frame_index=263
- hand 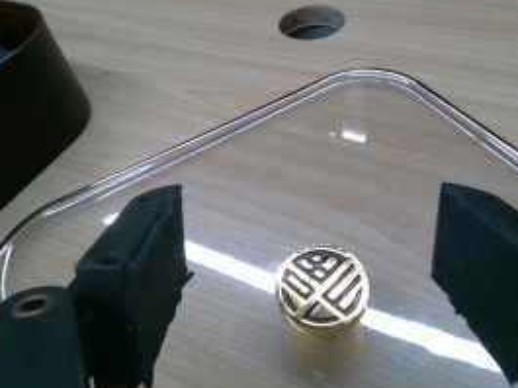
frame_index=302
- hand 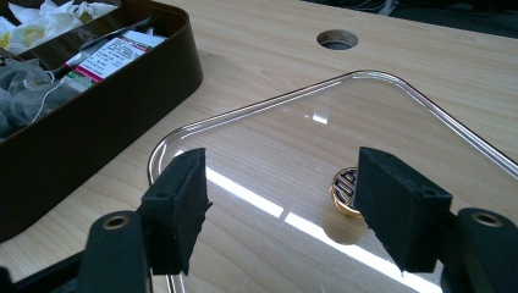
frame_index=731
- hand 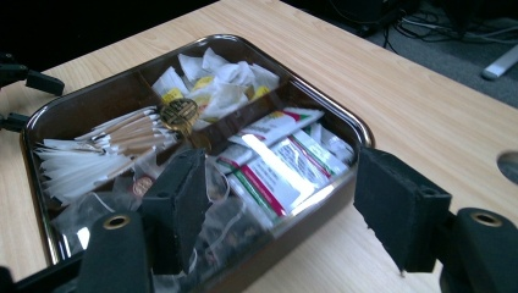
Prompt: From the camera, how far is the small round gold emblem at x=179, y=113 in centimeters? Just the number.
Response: 22.1

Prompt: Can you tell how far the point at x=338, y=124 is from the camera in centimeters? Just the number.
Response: 24.9

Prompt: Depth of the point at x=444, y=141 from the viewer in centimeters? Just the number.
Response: 29.3

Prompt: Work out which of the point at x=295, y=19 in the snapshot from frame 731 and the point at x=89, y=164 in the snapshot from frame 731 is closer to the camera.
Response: point at x=89, y=164 in the snapshot from frame 731

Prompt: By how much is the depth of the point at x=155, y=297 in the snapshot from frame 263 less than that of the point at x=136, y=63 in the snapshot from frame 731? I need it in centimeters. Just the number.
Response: 34.1

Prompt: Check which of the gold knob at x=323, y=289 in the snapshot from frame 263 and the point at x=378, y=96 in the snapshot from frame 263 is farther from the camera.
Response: point at x=378, y=96 in the snapshot from frame 263

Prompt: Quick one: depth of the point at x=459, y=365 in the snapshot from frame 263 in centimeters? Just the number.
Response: 15.3

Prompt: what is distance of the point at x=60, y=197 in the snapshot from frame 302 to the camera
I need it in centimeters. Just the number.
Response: 19.9

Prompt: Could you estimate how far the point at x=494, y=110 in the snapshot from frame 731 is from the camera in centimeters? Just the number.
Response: 31.7

